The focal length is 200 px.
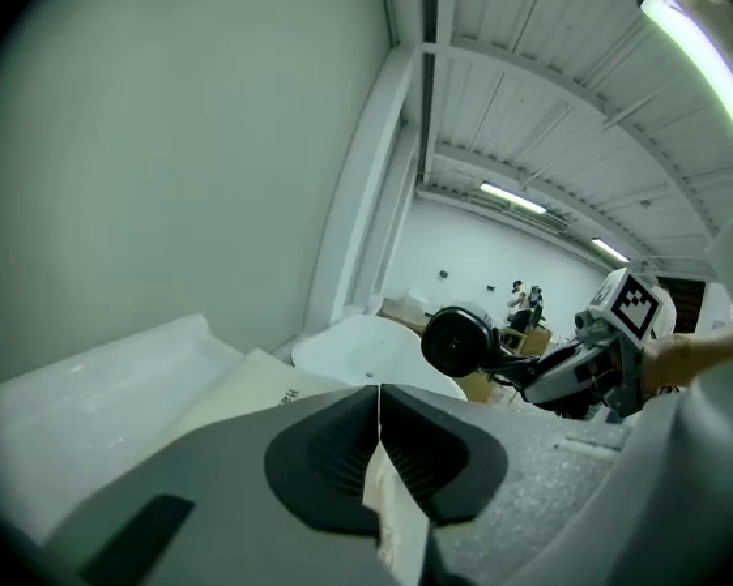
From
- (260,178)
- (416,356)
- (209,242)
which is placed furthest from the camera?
(416,356)

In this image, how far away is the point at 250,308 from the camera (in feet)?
2.314

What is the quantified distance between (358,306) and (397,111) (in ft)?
5.994

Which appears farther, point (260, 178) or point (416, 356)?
point (416, 356)

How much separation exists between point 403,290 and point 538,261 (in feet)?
10.691

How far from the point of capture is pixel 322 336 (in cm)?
99.7

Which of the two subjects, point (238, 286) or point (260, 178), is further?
point (238, 286)

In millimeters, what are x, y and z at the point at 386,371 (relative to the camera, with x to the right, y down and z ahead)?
(152, 631, 1522)

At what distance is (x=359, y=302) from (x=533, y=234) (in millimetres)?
4018

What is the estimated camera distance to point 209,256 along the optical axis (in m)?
0.469

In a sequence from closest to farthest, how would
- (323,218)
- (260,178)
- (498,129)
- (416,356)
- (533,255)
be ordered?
(260,178)
(323,218)
(416,356)
(498,129)
(533,255)

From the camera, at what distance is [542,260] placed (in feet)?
11.485

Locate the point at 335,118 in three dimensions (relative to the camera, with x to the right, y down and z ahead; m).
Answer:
(-0.164, -0.840, 0.754)

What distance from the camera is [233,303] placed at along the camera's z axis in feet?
2.002

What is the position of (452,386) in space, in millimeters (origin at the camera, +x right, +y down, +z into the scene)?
(371, 416, 773)

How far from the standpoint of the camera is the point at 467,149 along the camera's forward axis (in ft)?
7.385

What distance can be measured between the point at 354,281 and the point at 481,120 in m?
2.415

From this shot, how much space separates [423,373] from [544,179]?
3.339m

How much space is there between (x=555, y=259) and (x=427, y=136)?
406.4cm

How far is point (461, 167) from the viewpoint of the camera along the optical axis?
8.979 ft

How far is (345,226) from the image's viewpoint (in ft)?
3.566

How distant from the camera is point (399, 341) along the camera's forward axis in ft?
5.207

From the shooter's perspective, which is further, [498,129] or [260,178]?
[498,129]
